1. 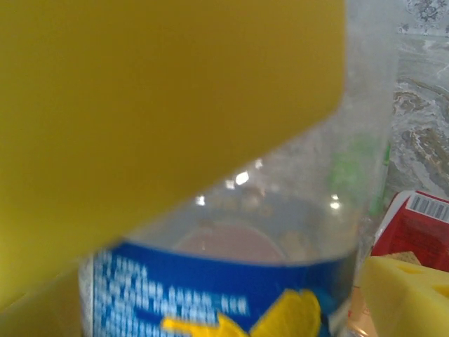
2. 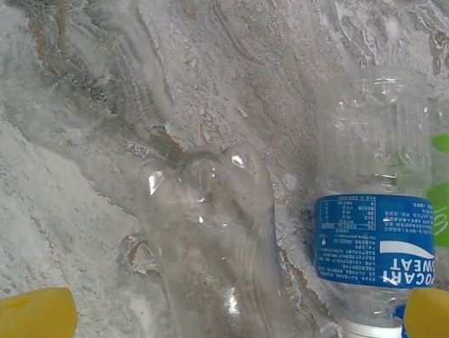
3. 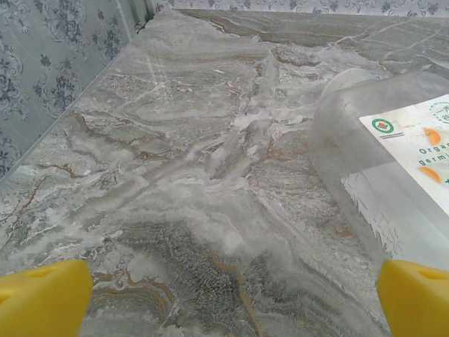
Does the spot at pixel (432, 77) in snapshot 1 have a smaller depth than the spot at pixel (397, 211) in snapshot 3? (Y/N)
N.
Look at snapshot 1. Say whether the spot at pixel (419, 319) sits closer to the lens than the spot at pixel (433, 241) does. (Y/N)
Y.
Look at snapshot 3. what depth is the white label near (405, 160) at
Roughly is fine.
14 centimetres.
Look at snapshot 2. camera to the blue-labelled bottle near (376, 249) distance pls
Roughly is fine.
16 centimetres.
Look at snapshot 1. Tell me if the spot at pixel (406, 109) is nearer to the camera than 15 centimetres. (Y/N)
N.
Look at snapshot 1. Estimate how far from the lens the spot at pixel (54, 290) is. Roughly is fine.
7 centimetres.
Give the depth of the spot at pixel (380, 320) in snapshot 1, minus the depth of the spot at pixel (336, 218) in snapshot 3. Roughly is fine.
-9 centimetres.
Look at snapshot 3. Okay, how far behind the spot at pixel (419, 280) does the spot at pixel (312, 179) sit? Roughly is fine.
12 centimetres.
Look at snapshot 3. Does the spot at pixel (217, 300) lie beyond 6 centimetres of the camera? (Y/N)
Y.
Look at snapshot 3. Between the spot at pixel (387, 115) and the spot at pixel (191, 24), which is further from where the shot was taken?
The spot at pixel (191, 24).
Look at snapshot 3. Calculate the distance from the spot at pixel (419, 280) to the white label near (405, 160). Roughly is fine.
8 centimetres.
